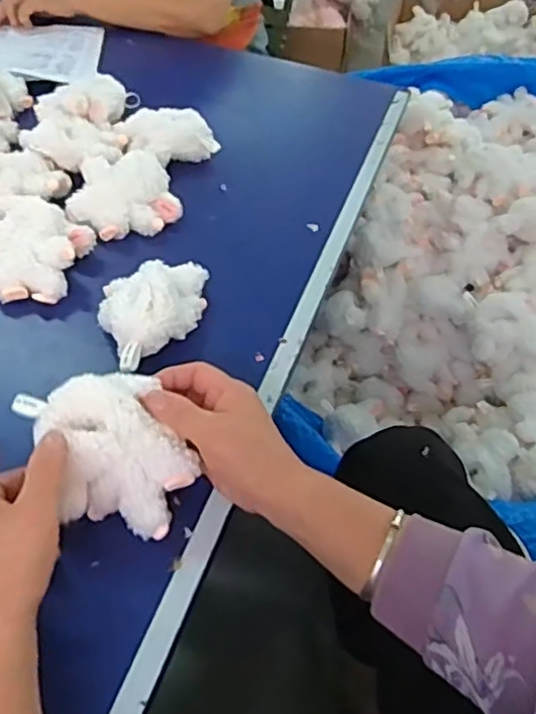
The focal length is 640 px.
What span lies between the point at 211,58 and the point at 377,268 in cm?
42.1

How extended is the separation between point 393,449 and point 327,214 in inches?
11.01

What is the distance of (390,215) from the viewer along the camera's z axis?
99.9cm

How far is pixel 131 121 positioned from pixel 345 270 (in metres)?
0.40

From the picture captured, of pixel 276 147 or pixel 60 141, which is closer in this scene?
pixel 60 141

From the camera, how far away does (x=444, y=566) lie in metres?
0.43

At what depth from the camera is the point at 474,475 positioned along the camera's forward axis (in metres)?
0.77

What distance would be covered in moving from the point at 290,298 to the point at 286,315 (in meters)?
0.02

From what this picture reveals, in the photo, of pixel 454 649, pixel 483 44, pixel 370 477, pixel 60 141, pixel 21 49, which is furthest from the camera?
pixel 483 44

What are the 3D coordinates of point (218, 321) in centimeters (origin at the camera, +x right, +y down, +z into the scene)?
(-4.7, -3.5, 62.2)

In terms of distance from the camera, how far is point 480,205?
981 mm

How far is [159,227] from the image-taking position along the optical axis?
693mm

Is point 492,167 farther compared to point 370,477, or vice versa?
point 492,167

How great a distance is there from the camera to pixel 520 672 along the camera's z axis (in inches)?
15.69

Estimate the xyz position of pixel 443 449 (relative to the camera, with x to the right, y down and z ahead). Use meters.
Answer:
(0.175, 0.091, 0.636)

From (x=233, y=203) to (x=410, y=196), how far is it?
0.42m

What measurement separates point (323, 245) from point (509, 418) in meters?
0.35

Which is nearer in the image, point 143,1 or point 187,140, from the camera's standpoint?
point 187,140

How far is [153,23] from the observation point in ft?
3.25

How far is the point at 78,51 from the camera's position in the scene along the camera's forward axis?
93.6cm

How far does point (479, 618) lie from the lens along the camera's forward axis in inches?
15.94

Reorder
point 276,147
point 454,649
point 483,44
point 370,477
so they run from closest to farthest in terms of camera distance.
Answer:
point 454,649, point 370,477, point 276,147, point 483,44

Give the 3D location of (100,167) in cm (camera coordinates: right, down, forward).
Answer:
(-18.3, -20.9, 70.6)
